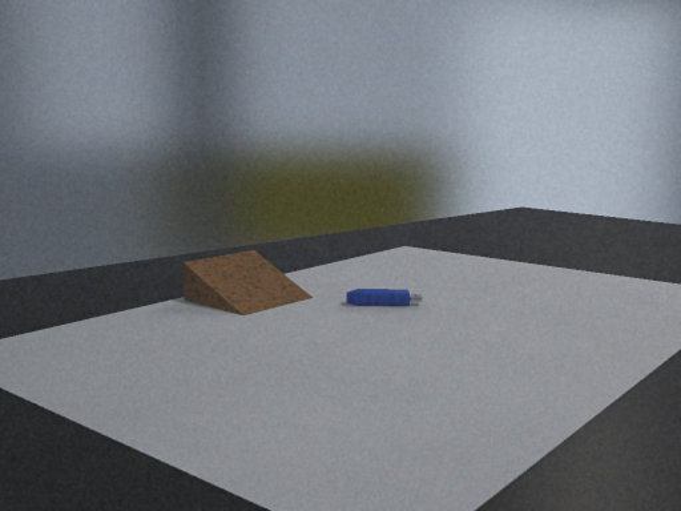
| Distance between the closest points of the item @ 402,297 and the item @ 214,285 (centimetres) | 2.1 |
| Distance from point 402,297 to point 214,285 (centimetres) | 10.0 |
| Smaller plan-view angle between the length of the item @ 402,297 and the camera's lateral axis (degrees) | 0 |
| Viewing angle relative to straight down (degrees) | 79 |
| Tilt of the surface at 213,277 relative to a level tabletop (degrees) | 24 |
